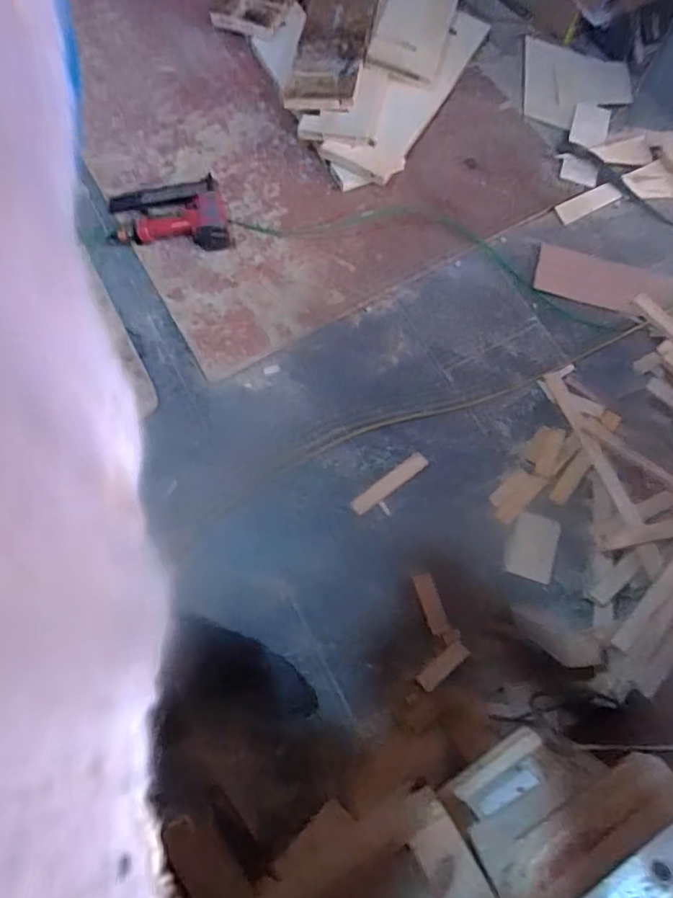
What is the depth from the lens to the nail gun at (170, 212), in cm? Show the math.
Edges: (108, 236), (225, 209)
Actual size across the line of sight ≈ 32.8 cm
Size in the image = √((225 - 108)² + (236 - 209)²) = 120 px
Focal length ≈ 530 px
Distance from the camera = focal length × actual size / size in the image = 530 × 32.8 / 120 = 144.9 cm
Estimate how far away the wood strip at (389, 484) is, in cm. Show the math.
Edges: (354, 511), (424, 456)
Actual size across the line of sight ≈ 21.5 cm
Size in the image = √((424 - 354)² + (511 - 456)²) = 89 px
Distance from the camera = focal length × actual size / size in the image = 530 × 21.5 / 89 = 128.0 cm
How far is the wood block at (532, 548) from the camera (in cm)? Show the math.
Edges: (539, 514), (523, 578)
Actual size across the line of sight ≈ 15.2 cm
Size in the image = √((539 - 523)² + (578 - 514)²) = 66 px
Distance from the camera = focal length × actual size / size in the image = 530 × 15.2 / 66 = 122.1 cm
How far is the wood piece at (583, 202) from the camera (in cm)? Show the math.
Edges: (557, 218), (616, 189)
Actual size across the line of sight ≈ 18.7 cm
Size in the image = √((616 - 557)² + (218 - 189)²) = 66 px
Distance from the camera = focal length × actual size / size in the image = 530 × 18.7 / 66 = 150.2 cm
